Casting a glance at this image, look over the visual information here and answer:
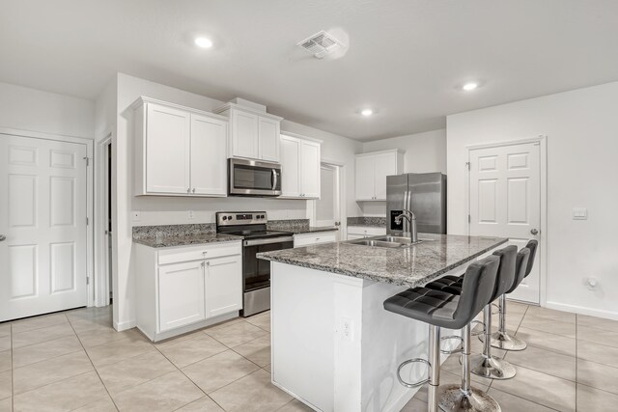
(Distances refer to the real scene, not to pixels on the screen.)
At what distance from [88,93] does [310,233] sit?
3.10m

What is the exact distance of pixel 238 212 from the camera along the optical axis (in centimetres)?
393

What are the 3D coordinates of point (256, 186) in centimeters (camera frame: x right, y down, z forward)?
(-64, -23, 371)

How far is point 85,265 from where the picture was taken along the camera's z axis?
371cm

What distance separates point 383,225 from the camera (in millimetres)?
5730

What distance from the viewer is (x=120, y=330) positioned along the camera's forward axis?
2.99 metres

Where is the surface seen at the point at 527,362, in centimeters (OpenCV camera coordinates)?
(171, 122, 238)

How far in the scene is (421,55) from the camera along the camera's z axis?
2695mm

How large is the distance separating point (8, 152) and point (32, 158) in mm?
194

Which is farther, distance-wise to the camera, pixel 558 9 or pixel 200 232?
pixel 200 232

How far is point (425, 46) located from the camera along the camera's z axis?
2.55m

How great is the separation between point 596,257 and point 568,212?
54 cm

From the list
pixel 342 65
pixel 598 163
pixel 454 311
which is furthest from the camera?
pixel 598 163

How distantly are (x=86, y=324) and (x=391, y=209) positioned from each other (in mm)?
4230

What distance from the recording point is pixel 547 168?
12.0 ft

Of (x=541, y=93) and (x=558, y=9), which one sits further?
(x=541, y=93)

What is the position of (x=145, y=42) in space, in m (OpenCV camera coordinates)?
(-1.32, -1.32, 2.46)

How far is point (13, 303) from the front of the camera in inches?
128

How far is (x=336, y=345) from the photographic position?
5.25 ft

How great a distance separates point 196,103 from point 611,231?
481 cm

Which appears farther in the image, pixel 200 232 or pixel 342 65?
pixel 200 232

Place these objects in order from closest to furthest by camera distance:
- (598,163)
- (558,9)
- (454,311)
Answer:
(454,311) < (558,9) < (598,163)

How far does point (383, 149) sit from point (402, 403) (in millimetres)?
4812
